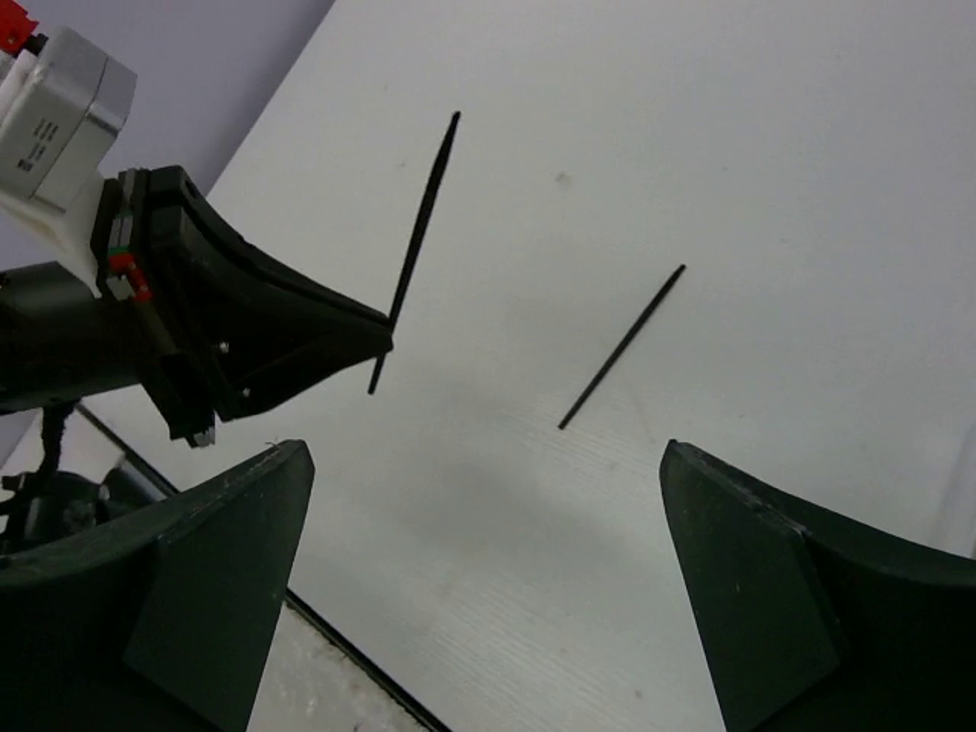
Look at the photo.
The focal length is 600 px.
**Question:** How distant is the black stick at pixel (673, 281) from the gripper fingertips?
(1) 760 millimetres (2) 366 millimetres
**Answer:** (2)

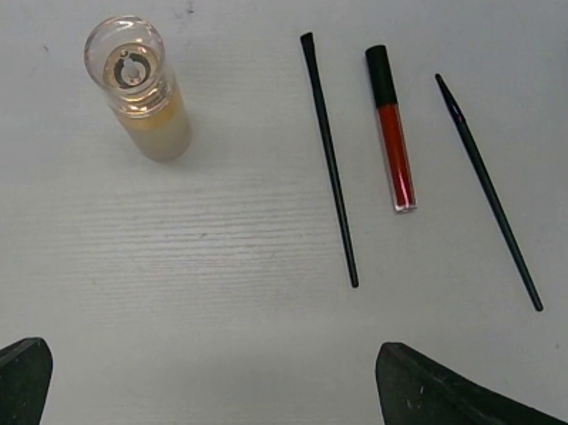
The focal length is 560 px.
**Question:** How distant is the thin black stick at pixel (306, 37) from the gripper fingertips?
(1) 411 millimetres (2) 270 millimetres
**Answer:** (2)

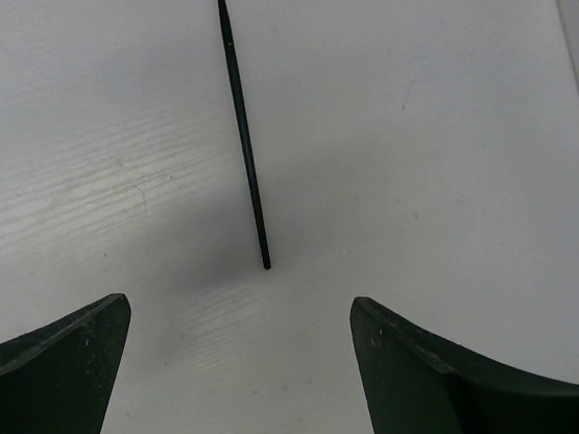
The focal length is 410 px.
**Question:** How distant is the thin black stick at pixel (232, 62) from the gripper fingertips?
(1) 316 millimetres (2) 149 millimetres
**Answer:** (2)

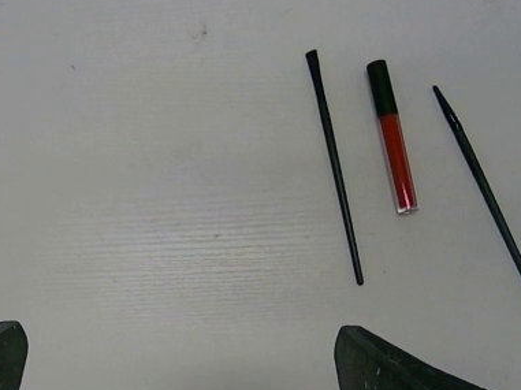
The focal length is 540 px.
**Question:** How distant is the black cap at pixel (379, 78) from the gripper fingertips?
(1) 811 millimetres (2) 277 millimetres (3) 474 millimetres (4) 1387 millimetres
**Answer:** (2)

